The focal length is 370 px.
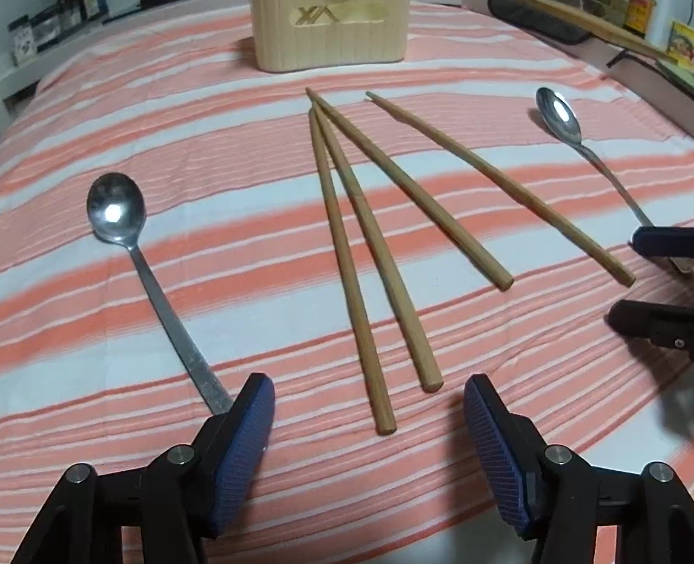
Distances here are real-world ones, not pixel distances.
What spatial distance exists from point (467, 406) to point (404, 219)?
0.103m

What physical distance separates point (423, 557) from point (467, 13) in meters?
0.811

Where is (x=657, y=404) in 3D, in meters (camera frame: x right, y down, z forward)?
(0.133, 0.053, 0.113)

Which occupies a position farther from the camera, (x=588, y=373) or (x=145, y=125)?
(x=145, y=125)

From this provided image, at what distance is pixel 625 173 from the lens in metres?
0.226

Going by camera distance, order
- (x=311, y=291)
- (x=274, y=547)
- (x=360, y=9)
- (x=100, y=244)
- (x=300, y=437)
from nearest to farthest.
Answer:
1. (x=274, y=547)
2. (x=300, y=437)
3. (x=311, y=291)
4. (x=100, y=244)
5. (x=360, y=9)

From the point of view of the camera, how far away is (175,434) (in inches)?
4.56

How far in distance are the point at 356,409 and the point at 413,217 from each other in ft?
0.336

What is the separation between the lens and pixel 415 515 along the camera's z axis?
0.099 metres

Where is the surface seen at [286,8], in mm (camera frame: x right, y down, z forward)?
(-60, -253, 277)

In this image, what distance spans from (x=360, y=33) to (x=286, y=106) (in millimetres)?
133

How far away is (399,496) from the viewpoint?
103 millimetres

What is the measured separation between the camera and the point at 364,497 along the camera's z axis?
4.08 inches

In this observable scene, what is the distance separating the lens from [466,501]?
10.0 cm

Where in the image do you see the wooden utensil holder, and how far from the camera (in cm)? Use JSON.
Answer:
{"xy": [330, 10], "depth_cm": 28.8}

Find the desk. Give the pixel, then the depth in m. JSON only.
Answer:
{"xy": [66, 260], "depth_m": 0.170}

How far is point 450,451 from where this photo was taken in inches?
4.42

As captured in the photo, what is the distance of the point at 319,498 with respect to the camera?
0.104m

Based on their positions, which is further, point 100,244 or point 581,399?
point 100,244
